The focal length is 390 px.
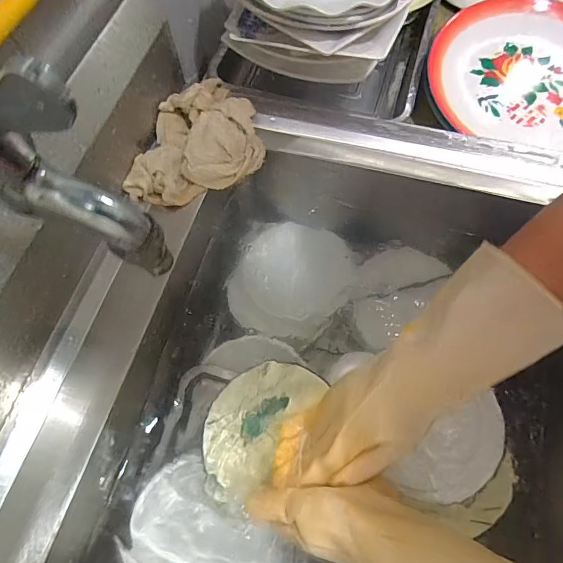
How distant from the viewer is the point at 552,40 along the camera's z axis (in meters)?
0.540

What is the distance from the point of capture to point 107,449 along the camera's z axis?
0.406 meters

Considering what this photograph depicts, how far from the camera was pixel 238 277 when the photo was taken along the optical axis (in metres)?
0.518

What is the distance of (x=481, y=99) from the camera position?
0.537 m

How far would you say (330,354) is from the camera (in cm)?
47.9

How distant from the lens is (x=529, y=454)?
1.309 feet

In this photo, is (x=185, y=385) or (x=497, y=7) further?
(x=497, y=7)

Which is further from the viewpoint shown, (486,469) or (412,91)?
(412,91)

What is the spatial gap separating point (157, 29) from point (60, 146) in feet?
0.605

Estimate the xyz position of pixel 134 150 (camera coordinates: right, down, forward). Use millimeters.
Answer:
(-167, -149, 443)

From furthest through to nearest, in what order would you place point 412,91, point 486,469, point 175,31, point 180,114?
1. point 175,31
2. point 412,91
3. point 180,114
4. point 486,469

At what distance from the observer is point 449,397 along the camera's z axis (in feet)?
1.076

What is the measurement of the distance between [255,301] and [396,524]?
0.295 m

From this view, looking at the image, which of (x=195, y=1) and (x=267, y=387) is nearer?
(x=267, y=387)

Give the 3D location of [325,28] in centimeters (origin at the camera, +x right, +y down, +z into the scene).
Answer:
(5.0, -28.8, 44.4)

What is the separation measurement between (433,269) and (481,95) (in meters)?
0.253

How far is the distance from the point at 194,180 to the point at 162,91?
11.9 centimetres

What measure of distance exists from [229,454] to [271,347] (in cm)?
13.3

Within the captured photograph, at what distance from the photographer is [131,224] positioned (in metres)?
0.166

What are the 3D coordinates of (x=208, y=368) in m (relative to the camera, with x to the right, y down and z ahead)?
(-0.090, 0.108, 0.482)

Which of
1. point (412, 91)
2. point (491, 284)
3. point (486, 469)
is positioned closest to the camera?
point (491, 284)

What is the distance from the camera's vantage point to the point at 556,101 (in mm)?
532

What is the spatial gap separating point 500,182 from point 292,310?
11.31 inches
